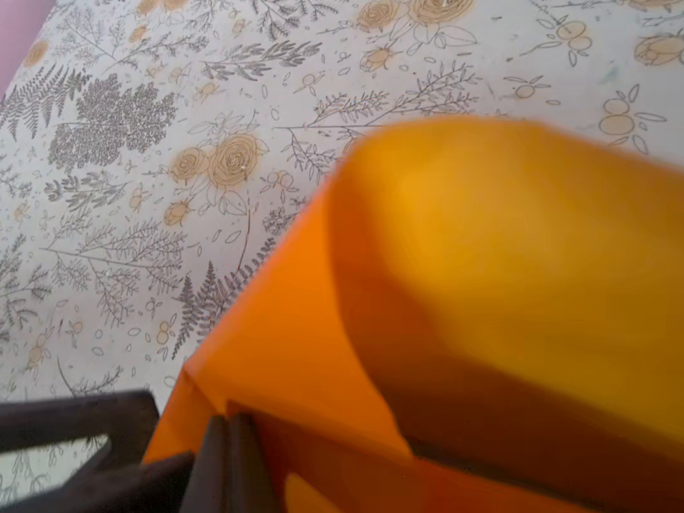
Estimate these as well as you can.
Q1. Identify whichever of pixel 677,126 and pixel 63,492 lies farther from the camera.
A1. Pixel 677,126

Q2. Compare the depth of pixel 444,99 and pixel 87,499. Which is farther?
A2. Pixel 444,99

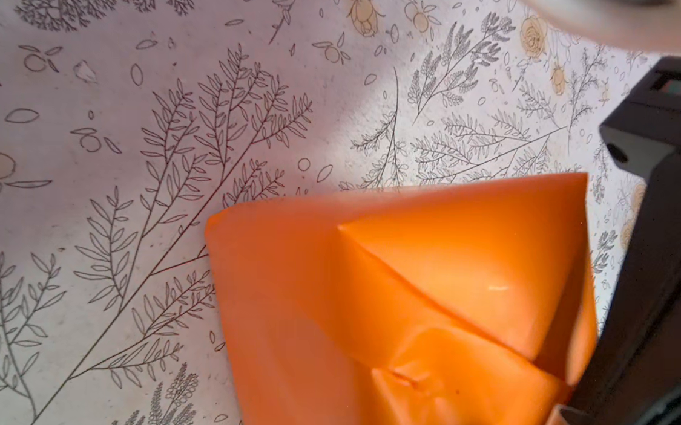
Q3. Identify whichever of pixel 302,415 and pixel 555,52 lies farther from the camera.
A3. Pixel 555,52

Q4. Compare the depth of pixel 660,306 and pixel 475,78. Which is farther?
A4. Pixel 475,78

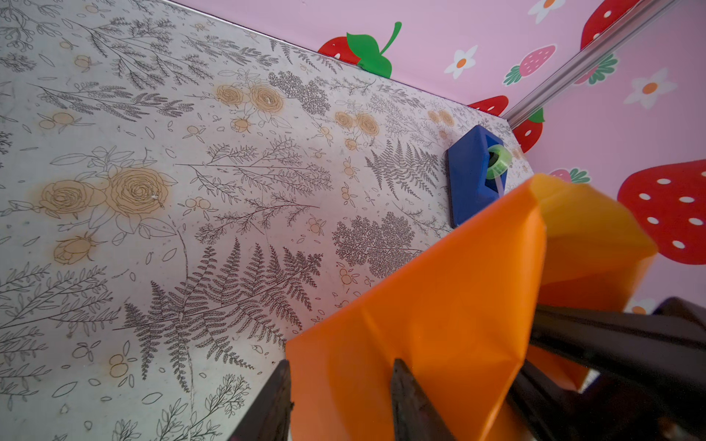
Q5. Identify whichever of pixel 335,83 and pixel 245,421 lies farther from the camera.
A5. Pixel 335,83

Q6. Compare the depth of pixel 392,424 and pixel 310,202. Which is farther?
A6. Pixel 310,202

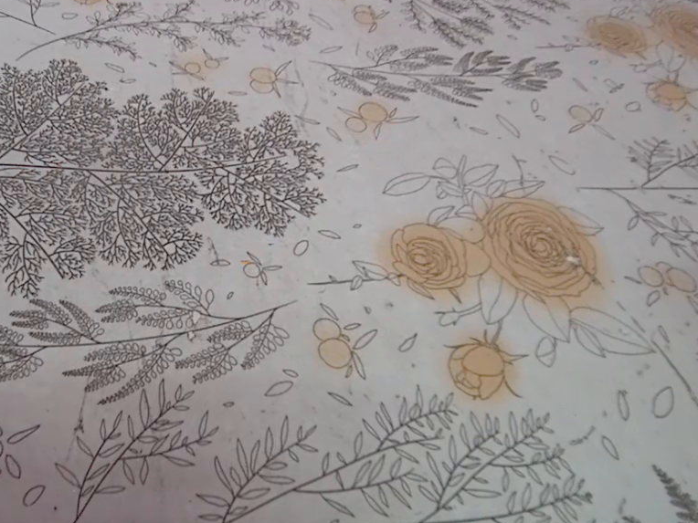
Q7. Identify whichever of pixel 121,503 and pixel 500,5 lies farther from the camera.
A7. Pixel 500,5

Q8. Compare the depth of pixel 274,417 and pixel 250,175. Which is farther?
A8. Pixel 250,175

